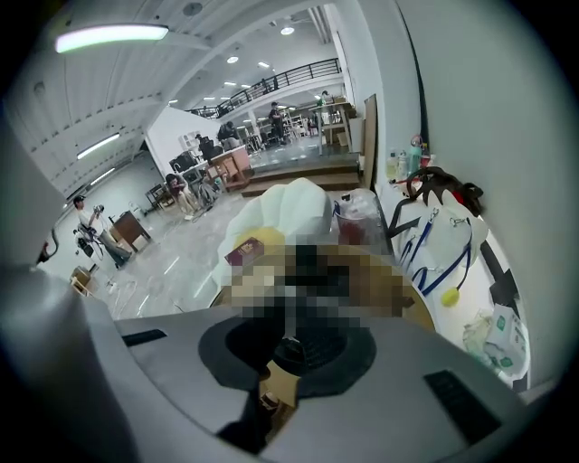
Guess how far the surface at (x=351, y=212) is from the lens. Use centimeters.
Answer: 82.8cm from the camera.
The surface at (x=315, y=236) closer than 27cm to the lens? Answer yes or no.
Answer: no
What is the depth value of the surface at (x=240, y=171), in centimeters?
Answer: It's 231.7cm away.
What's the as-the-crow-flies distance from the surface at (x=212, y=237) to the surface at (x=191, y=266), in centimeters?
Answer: About 43.7cm.
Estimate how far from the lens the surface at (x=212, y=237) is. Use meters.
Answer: Estimated at 1.582m.
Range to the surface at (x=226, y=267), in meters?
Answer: The camera is 0.779m from the surface at (x=226, y=267).
